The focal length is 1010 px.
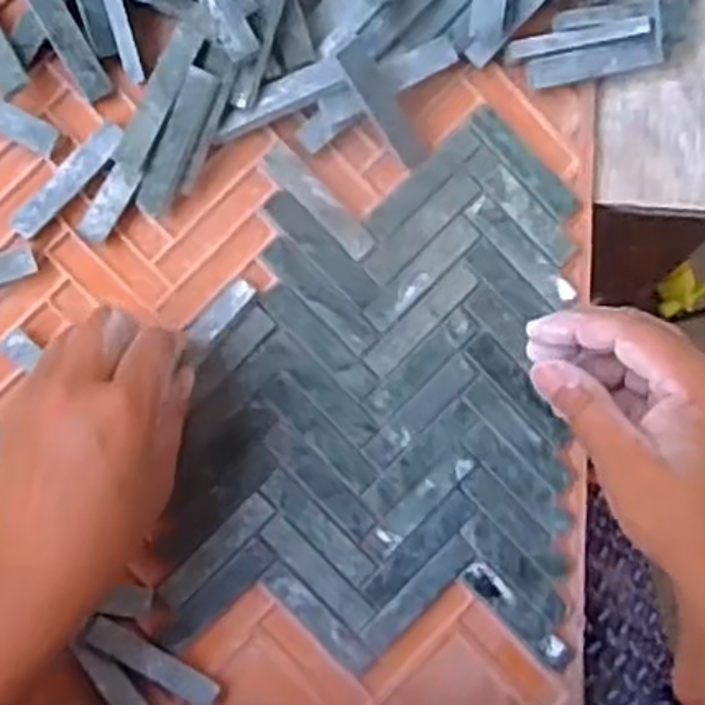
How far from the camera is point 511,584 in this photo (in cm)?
46.8

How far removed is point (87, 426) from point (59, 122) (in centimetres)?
15.6

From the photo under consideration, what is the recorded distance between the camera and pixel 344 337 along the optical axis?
0.461 metres

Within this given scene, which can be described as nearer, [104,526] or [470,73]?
[104,526]

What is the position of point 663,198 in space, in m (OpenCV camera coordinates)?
(0.145, -0.072, 0.494)

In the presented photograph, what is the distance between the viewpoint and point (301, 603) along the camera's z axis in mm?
455

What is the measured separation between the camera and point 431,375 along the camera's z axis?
0.466 metres

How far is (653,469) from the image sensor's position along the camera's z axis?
15.28 inches

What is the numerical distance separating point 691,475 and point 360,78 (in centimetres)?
21.2

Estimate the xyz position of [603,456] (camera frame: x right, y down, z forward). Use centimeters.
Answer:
(9.7, 4.0, 39.9)

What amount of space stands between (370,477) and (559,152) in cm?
17.4

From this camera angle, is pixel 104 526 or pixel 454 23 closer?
pixel 104 526

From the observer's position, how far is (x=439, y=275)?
0.468 m

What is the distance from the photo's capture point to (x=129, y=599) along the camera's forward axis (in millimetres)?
443

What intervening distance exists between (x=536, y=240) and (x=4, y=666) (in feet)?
0.967

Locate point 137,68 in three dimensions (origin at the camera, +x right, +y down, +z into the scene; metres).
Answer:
(-0.094, -0.124, 0.443)

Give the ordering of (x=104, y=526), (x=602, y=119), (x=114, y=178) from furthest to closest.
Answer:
1. (x=602, y=119)
2. (x=114, y=178)
3. (x=104, y=526)

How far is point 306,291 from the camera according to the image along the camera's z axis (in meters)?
0.461

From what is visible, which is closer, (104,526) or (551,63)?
(104,526)

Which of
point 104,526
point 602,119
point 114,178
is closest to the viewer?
point 104,526

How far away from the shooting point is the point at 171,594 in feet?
1.464

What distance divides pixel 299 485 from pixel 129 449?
0.102 meters

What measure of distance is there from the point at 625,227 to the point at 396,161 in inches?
17.20
